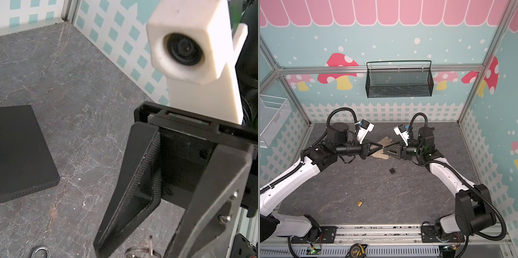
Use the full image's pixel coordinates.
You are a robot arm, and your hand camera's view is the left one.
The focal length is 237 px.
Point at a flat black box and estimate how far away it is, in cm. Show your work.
Pixel: (12, 153)
Opposite edges: (2, 107), (27, 194)
Size in pixels = sqrt((27 - 2)^2 + (194 - 107)^2) = 91 px
Physical size: about 16.0 cm
Depth = focal length * physical size / size in pixels = 237 * 16.0 / 91 = 41.7 cm
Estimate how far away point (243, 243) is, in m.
0.56
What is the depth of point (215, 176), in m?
0.13
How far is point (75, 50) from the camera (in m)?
0.66
